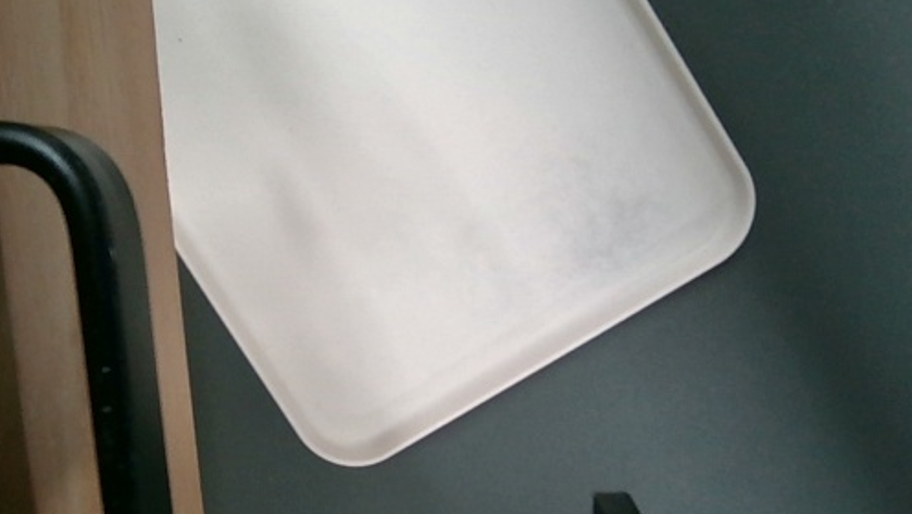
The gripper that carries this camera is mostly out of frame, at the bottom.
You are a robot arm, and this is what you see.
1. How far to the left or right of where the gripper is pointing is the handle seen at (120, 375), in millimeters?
left: 36 millimeters
